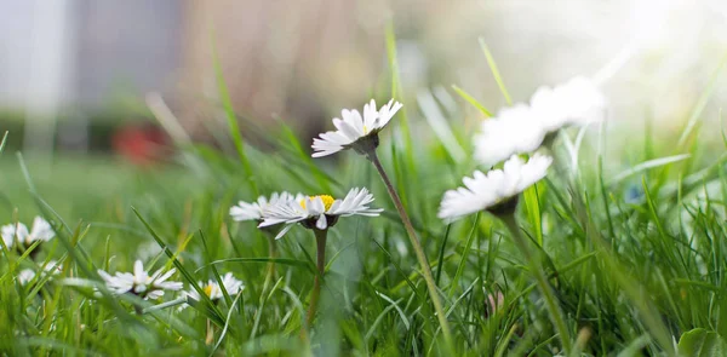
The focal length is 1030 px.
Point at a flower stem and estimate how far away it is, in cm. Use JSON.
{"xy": [319, 275], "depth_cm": 20.7}
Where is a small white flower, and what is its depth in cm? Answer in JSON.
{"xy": [319, 211], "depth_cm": 20.0}
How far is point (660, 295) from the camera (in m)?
0.221
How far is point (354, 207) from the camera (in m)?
0.201
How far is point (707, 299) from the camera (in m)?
0.217
